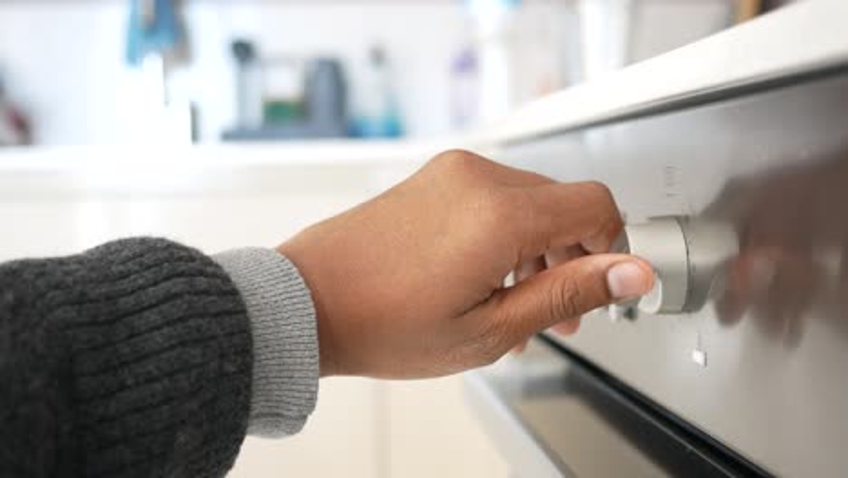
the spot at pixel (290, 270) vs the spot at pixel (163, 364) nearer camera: The spot at pixel (163, 364)
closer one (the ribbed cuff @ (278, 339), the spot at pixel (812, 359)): The spot at pixel (812, 359)
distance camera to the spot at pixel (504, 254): 51 cm
